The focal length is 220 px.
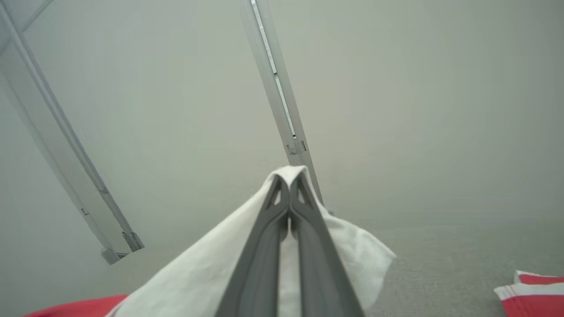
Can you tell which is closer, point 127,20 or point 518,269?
point 518,269

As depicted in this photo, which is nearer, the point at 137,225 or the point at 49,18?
the point at 49,18

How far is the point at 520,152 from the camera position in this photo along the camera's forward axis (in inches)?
19.29

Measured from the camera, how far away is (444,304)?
0.816 ft

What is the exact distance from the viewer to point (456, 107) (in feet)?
1.62

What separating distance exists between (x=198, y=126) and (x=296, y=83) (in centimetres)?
34.4

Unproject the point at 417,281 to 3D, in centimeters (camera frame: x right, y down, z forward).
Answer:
(18.0, 16.6, 28.4)

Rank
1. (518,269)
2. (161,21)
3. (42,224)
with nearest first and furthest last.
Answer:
(518,269), (161,21), (42,224)

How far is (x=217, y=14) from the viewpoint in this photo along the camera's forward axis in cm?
55.5

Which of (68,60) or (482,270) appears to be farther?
(68,60)

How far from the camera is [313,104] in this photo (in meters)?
0.58

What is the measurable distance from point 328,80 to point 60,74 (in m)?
0.96

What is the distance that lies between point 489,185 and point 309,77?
0.54 m

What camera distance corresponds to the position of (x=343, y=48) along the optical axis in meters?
0.51

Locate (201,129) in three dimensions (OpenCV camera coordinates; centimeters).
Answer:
(-26.1, -9.1, 69.6)

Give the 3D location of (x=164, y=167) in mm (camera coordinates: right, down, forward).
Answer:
(-432, 33, 787)

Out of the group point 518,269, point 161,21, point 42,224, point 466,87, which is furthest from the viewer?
point 42,224

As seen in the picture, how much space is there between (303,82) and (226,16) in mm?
264

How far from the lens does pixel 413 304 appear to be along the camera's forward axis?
25.9 cm

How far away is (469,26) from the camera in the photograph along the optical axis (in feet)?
1.40

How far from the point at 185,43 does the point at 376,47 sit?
507mm

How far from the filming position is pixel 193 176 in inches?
30.40

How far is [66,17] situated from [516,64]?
124.9 cm
